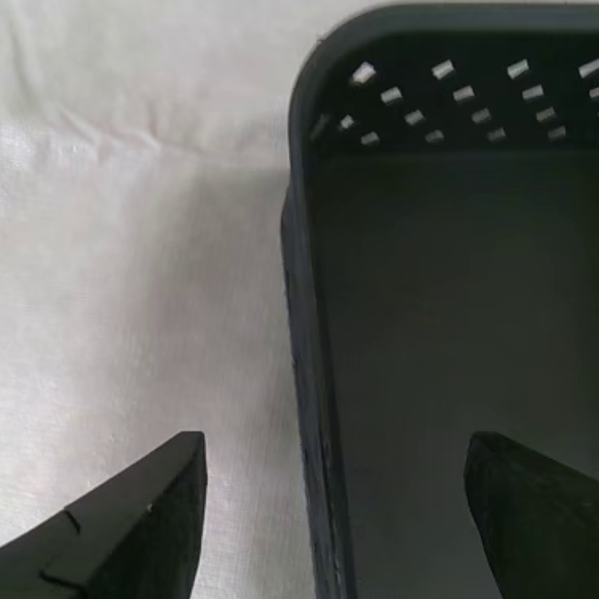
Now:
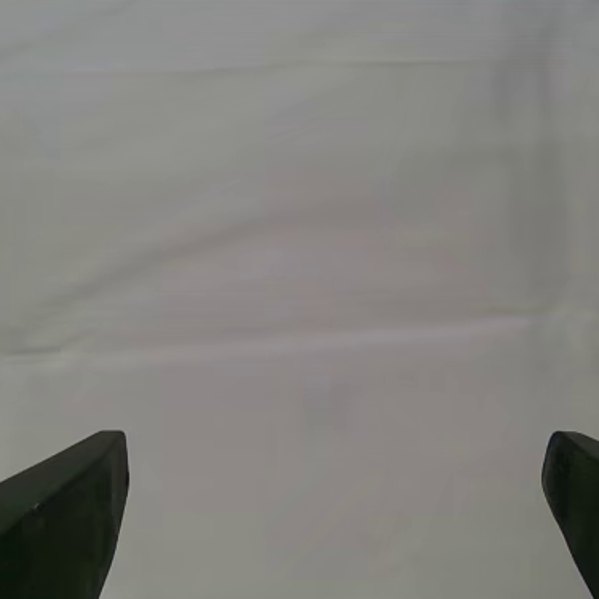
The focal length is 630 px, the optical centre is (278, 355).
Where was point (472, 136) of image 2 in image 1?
out of view
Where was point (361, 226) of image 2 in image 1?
out of view
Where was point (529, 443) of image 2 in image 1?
out of view
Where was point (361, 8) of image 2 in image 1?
out of view
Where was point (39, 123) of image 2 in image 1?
out of view
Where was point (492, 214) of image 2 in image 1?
out of view
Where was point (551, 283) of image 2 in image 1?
out of view
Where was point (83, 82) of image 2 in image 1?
out of view
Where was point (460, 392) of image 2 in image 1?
out of view
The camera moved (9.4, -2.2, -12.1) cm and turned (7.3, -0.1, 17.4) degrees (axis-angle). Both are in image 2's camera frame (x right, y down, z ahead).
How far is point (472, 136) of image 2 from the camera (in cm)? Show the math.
Same point in image 1: out of view, so can't triangulate
Depth by eye ~ 35.0 cm
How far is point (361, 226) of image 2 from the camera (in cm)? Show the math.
Same point in image 1: out of view, so can't triangulate
Depth by eye ~ 33.2 cm
